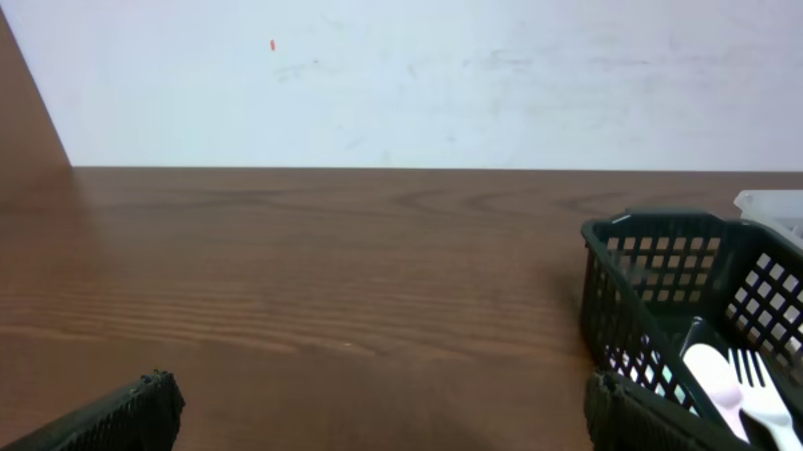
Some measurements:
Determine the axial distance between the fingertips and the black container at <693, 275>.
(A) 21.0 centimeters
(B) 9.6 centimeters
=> A
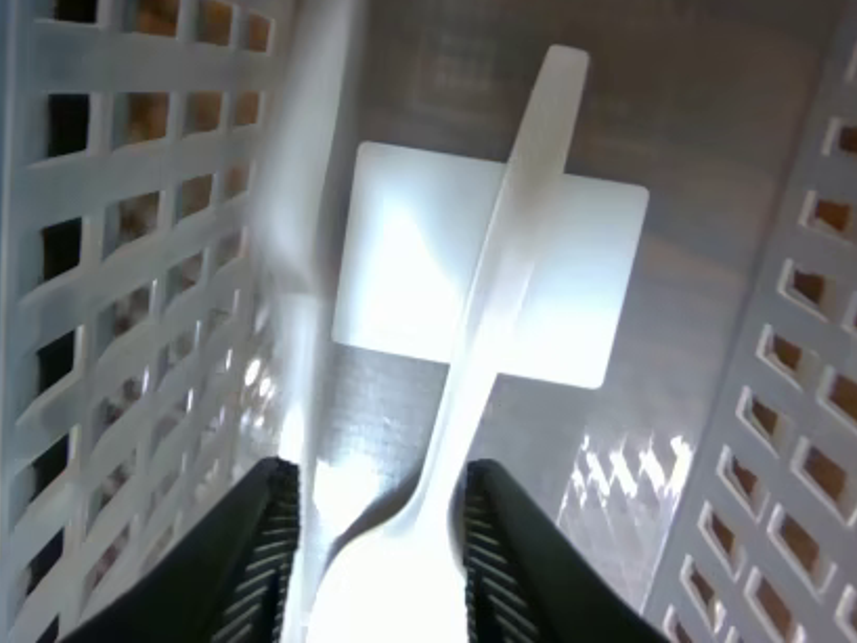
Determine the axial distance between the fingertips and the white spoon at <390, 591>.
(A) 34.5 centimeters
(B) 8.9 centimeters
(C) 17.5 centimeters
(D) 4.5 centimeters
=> D
